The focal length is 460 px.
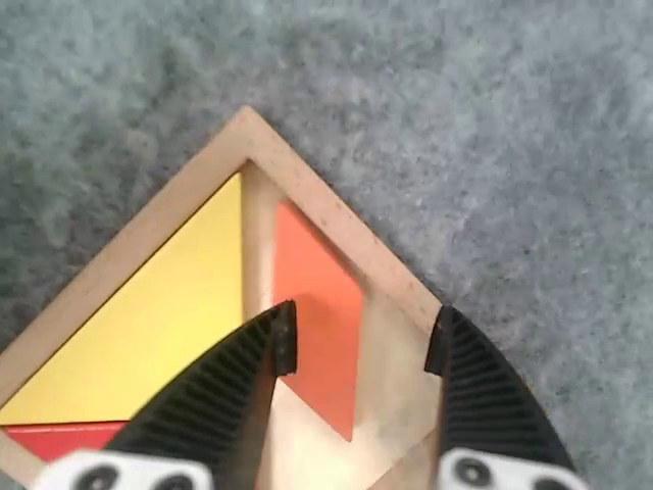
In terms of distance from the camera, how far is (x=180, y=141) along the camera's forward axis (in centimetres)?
12.8

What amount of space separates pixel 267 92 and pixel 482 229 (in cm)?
7.6

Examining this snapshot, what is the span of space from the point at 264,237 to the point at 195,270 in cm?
2.1

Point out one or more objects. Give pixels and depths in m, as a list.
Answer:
- yellow triangle [173, 317]: 0.130 m
- orange parallelogram [311, 277]: 0.130 m

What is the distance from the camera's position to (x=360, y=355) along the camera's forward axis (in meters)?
0.146

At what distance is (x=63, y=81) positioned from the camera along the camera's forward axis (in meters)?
0.122

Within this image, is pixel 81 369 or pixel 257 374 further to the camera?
pixel 81 369

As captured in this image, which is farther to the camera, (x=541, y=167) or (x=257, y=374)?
(x=541, y=167)

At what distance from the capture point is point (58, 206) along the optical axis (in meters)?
0.127

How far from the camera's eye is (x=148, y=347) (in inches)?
5.15

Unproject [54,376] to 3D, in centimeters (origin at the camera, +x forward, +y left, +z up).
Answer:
(12.9, 7.4, -3.8)

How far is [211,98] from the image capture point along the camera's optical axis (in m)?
0.126

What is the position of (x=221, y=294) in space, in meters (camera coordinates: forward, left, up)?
(0.130, 0.028, -0.016)

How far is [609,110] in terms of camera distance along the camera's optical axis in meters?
0.141

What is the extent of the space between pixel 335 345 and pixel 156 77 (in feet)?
0.291

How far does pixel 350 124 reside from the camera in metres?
0.132

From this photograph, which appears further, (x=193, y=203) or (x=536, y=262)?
(x=536, y=262)
